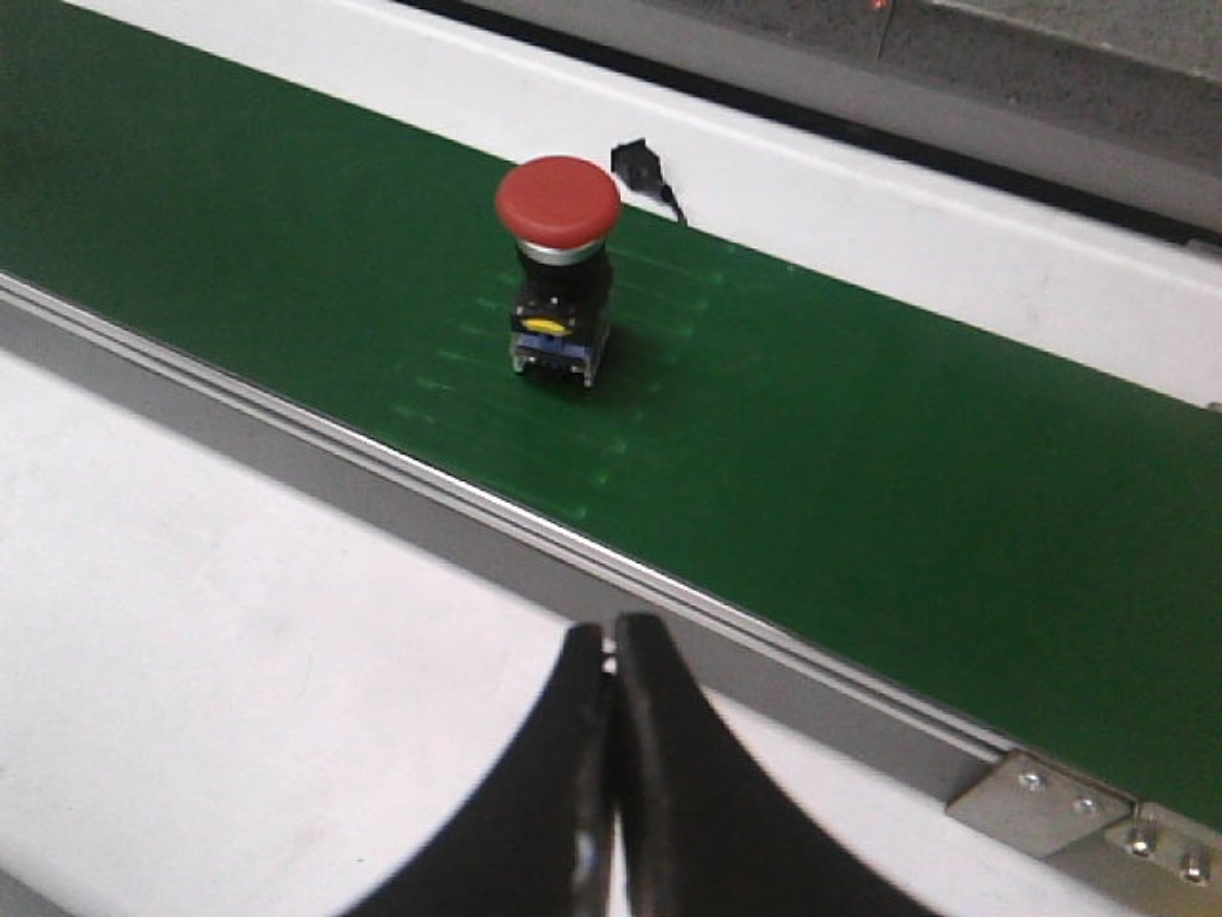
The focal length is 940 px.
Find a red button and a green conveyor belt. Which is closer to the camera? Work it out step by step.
Red button: pixel (558, 201), depth ≈ 27.2 cm
Green conveyor belt: pixel (982, 516), depth ≈ 30.6 cm
Depths: 27.2 < 30.6
Closer: red button
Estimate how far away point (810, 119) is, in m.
0.522
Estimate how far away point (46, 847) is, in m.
0.308
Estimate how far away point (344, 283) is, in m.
0.358
